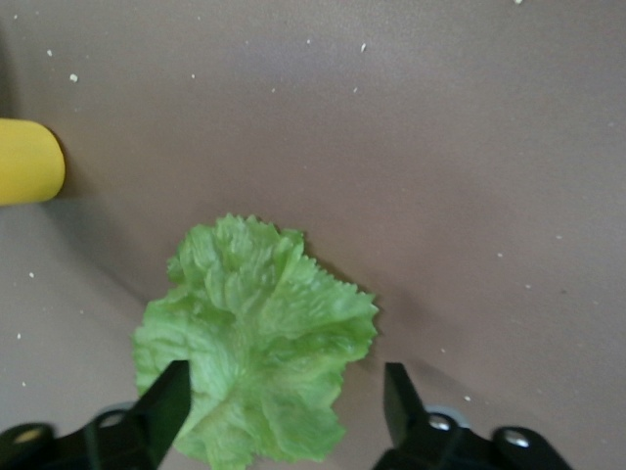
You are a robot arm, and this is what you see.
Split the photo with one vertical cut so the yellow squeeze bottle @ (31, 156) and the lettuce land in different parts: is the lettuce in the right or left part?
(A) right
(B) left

(A) right

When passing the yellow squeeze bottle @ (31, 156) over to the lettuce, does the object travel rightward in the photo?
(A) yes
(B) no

(A) yes

